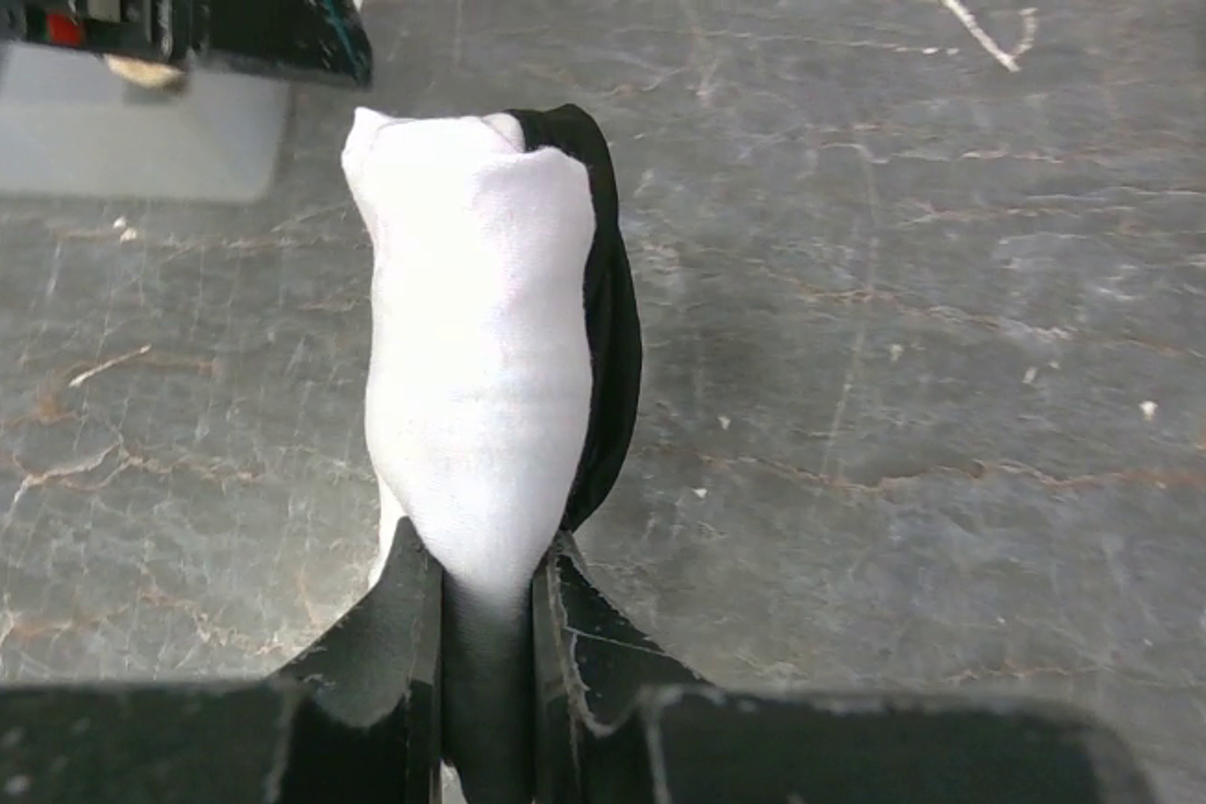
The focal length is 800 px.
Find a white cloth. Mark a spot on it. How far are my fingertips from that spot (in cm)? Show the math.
Where the fingertips would meet: pixel (496, 536), depth ≈ 15.0 cm
White cloth: pixel (478, 217), depth ≈ 11.4 cm
Ahead = object depth - fingertip depth = 11.4 - 15.0 = -3.6 cm
Right of the fingertips ≈ -0.2 cm
Down from the fingertips ≈ -4.9 cm
Straight-line distance = √(ahead² + right² + down²) = √((-3.6)² + (-0.2)² + (-4.9)²) = 6.1 cm
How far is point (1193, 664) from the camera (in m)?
0.219
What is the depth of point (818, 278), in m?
0.261
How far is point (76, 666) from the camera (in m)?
0.270
